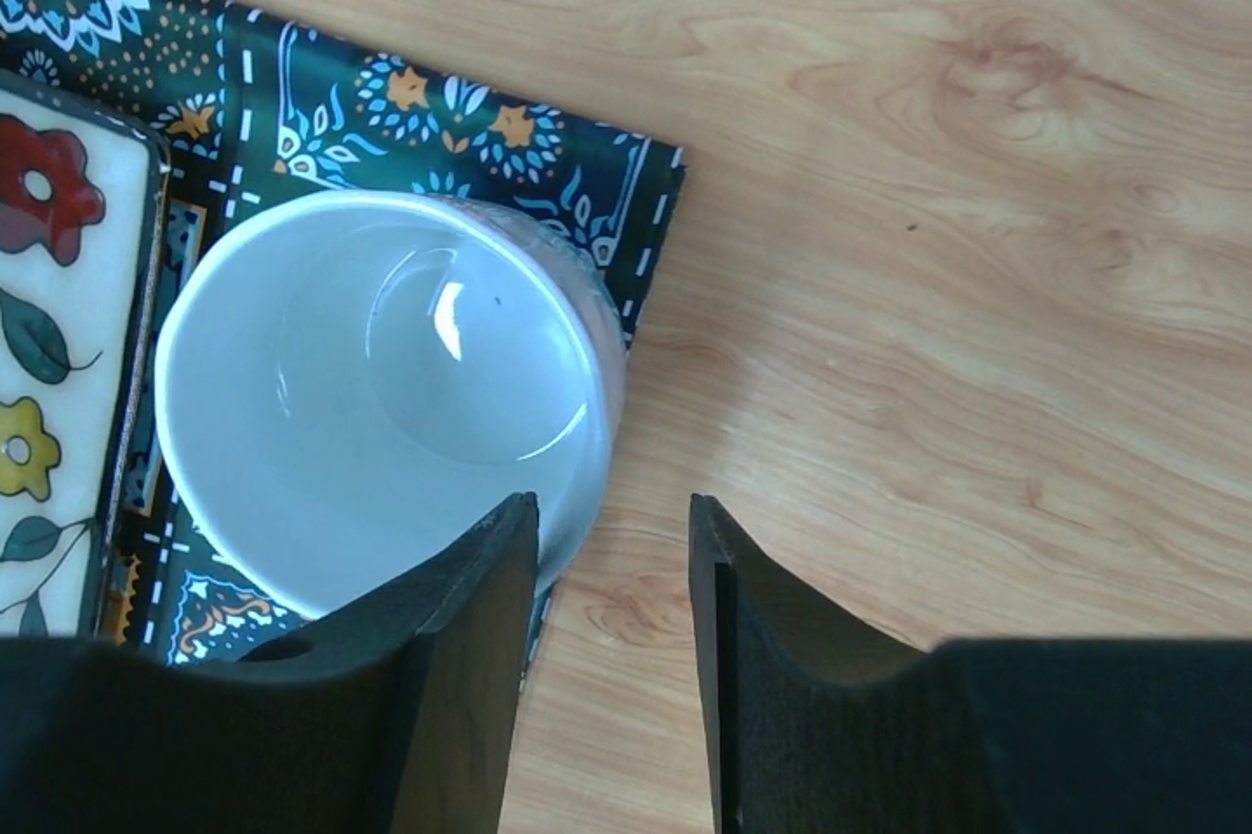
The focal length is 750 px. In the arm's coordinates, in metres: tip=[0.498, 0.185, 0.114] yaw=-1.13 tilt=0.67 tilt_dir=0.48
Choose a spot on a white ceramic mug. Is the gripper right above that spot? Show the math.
White ceramic mug: at (390, 343)
Spot straight below the gripper: (631, 423)
Gap right in the image ≈ -0.067 m
Gap up in the image ≈ 0.026 m
Image right, in the arm's axes = (cos(yaw), sin(yaw)) = (cos(-1.13), sin(-1.13)) = (0.427, -0.904)
Image up, in the arm's axes = (-sin(yaw), cos(yaw)) = (0.904, 0.427)
Move = gap right * image right + gap up * image up = -0.067 * (0.427, -0.904) + 0.026 * (0.904, 0.427) = (-0.005, 0.072) m
Target = tip + move = (0.498, 0.185) + (-0.005, 0.072) = (0.493, 0.257) m
Distance to move = sqrt((-0.005)^2 + 0.072^2) = 0.072 m
Lined up (within 0.02 m)? 0.072 >= 0.02, so no
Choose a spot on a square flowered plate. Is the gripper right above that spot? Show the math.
Square flowered plate: at (37, 169)
Spot straight below the gripper: (631, 423)
Gap right in the image ≈ -0.163 m
Gap up in the image ≈ 0.075 m
Image right, in the arm's axes = (cos(yaw), sin(yaw)) = (cos(-1.13), sin(-1.13)) = (0.427, -0.904)
Image up, in the arm's axes = (-sin(yaw), cos(yaw)) = (0.904, 0.427)
Move = gap right * image right + gap up * image up = -0.163 * (0.427, -0.904) + 0.075 * (0.904, 0.427) = (-0.002, 0.179) m
Target = tip + move = (0.498, 0.185) + (-0.002, 0.179) = (0.496, 0.364) m
Distance to move = sqrt((-0.002)^2 + 0.179^2) = 0.179 m
Lined up (within 0.02 m)? 0.179 >= 0.02, so no
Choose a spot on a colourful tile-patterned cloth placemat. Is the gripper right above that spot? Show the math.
Colourful tile-patterned cloth placemat: at (293, 112)
Spot straight below the gripper: (631, 423)
Gap right in the image ≈ -0.095 m
Gap up in the image ≈ 0.090 m
Image right, in the arm's axes = (cos(yaw), sin(yaw)) = (cos(-1.13), sin(-1.13)) = (0.427, -0.904)
Image up, in the arm's axes = (-sin(yaw), cos(yaw)) = (0.904, 0.427)
Move = gap right * image right + gap up * image up = -0.095 * (0.427, -0.904) + 0.090 * (0.904, 0.427) = (0.041, 0.124) m
Target = tip + move = (0.498, 0.185) + (0.041, 0.124) = (0.539, 0.309) m
Distance to move = sqrt(0.041^2 + 0.124^2) = 0.131 m
Lined up (within 0.02 m)? 0.131 >= 0.02, so no
